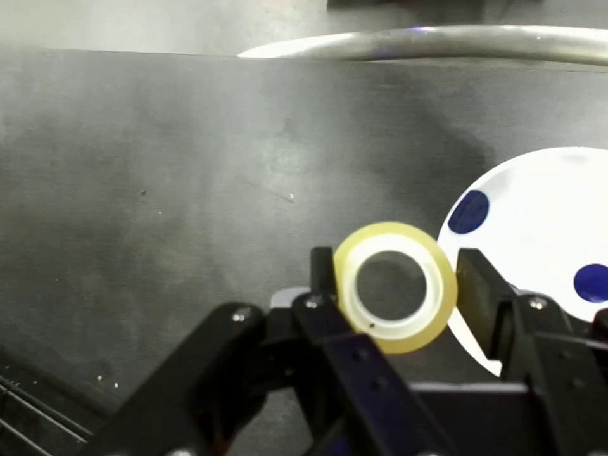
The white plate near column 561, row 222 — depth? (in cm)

27.0 centimetres.

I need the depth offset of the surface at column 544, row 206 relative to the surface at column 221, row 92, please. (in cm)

-10.1 centimetres.

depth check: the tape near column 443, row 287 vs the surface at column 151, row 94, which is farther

The surface at column 151, row 94.

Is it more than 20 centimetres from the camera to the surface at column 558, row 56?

Yes.

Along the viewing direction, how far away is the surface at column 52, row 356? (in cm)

44.2 centimetres.

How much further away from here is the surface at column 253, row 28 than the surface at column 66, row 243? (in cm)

92.5 centimetres.

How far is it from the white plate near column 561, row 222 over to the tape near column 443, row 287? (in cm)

15.1 centimetres.

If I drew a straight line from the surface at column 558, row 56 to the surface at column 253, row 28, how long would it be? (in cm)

115.7 centimetres.

